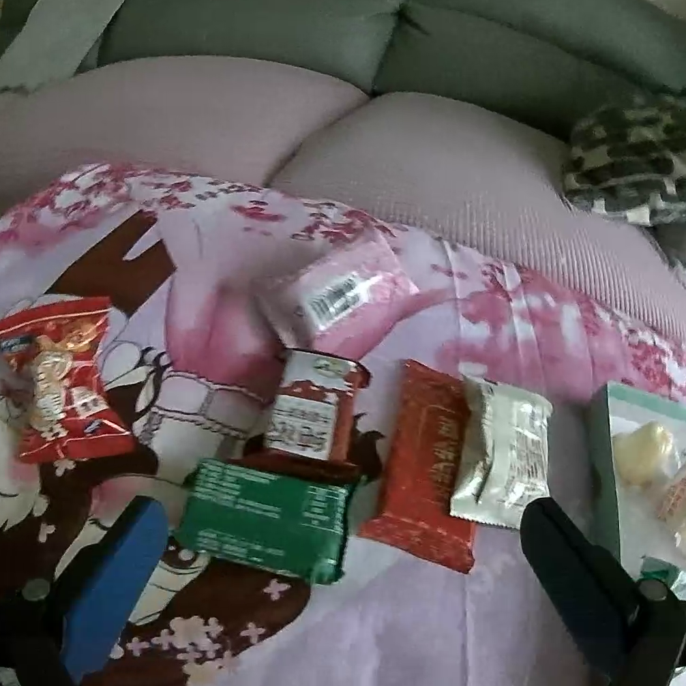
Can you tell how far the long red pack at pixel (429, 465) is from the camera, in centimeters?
21.3 cm.

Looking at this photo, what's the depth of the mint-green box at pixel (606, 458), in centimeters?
21.4 cm.

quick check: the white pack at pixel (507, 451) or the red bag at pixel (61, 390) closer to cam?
The red bag.

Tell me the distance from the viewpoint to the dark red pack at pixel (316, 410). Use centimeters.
20.7 cm.

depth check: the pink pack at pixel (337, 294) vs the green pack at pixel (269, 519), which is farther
The pink pack.

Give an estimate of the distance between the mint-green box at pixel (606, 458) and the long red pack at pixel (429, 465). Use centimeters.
11.5 cm.

